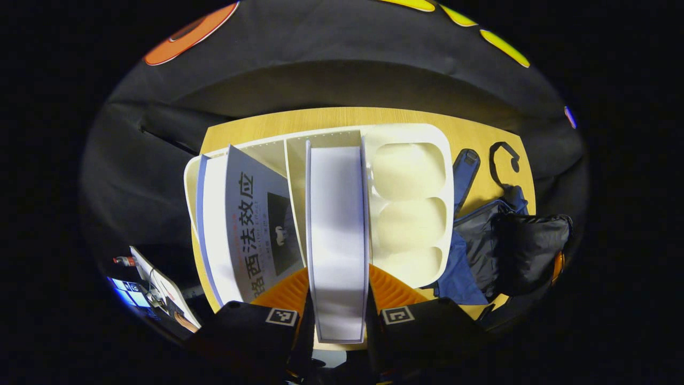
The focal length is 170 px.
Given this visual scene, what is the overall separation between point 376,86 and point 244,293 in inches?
15.20

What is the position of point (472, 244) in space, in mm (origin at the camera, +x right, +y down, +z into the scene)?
(266, 114, 254)

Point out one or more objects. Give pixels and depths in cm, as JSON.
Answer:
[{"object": "white book", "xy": [337, 240], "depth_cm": 9.9}, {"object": "shelf", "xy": [427, 144], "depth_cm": 13.7}]

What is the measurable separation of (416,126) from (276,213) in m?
0.173

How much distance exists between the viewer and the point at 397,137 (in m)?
0.134

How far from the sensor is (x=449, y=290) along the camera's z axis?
0.795 feet

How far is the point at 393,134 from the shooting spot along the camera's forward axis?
0.440 ft

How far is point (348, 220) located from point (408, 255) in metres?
0.101

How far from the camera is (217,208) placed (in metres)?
0.097

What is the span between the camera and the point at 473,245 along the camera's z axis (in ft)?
0.834

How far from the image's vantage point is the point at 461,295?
0.240 m

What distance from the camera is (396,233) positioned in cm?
15.1

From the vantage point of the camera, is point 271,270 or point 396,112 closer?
point 271,270

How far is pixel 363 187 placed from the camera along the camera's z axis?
0.102 metres

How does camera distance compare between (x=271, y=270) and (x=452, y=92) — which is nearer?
(x=271, y=270)

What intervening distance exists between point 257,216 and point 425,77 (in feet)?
1.173

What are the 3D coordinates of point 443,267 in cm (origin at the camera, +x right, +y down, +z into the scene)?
(12.0, 9.6, 15.5)

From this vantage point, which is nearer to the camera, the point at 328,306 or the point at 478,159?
the point at 328,306
